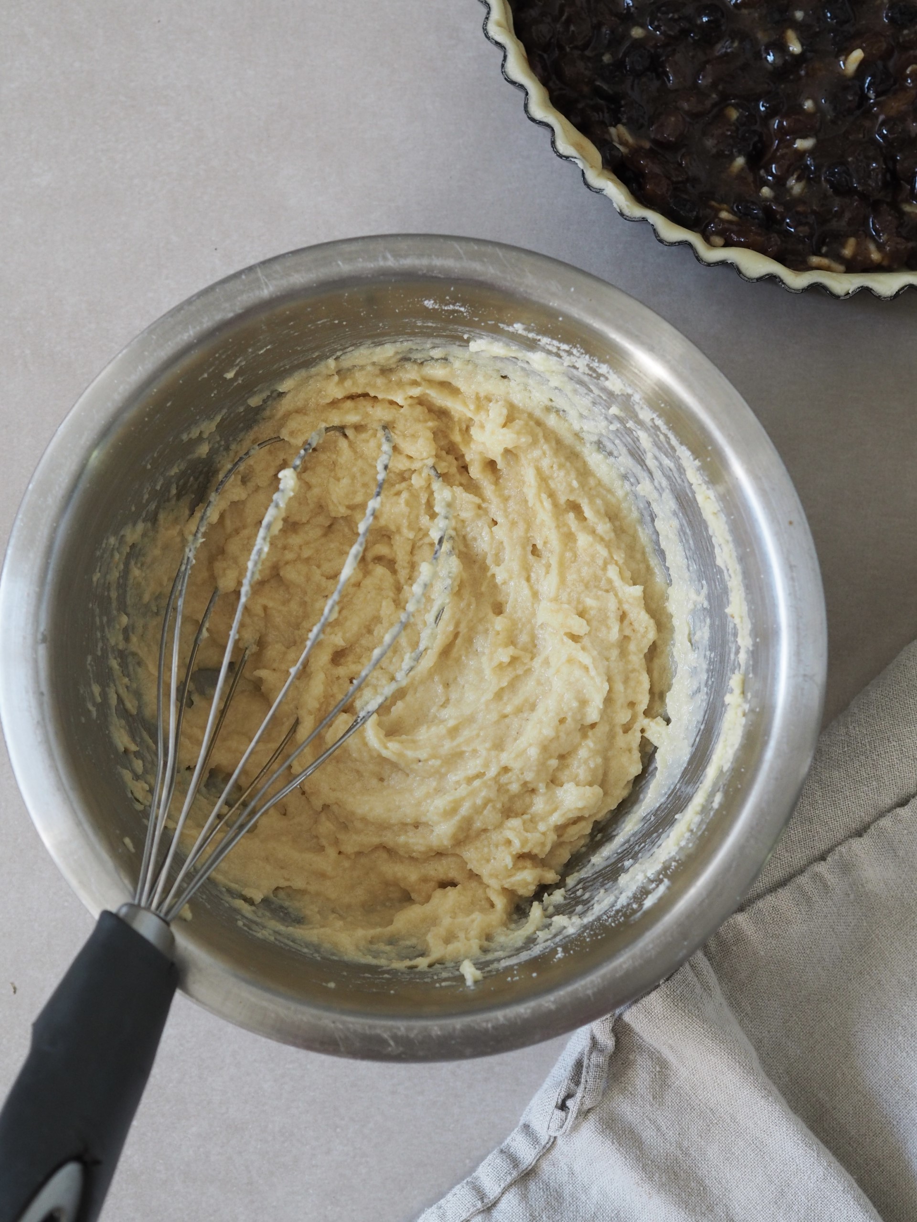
Input: In the real world, how wide is the pale yellow batter, in centimeters? Round it. Leave out the unit.
Output: 18
Input: What is the maximum extent of the whisk wire loop located at (217, 715), in centimeters? Round it. Leave out the unit.
Output: 14
Input: Can you tell how far the pale yellow batter is from the camera, in centimeters? Round it. Leave out the unit.
Output: 45
